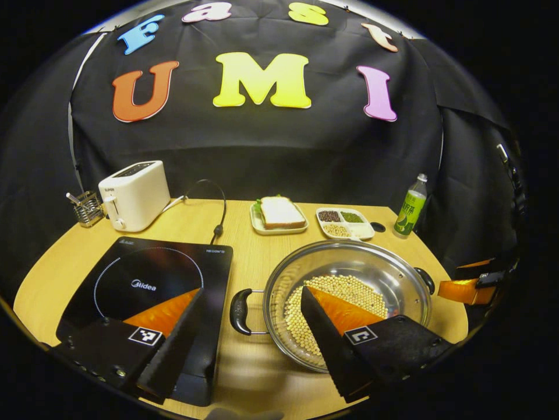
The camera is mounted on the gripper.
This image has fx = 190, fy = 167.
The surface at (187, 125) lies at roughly 50.0 centimeters from the camera.
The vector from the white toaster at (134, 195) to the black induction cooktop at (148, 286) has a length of 24.4 centimeters.
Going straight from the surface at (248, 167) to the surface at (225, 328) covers 53.5 centimeters.
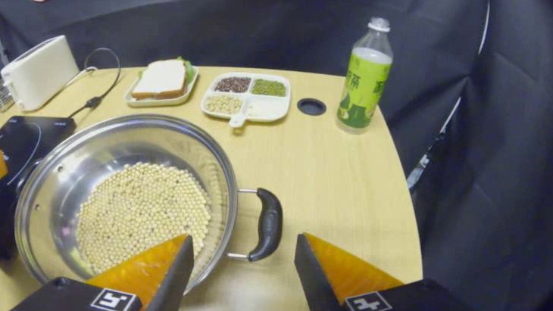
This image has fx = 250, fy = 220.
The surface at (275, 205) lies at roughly 20.3 centimeters from the camera.
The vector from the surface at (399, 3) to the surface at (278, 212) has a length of 66.4 centimeters.
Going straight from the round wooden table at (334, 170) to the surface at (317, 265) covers 24.6 centimeters.
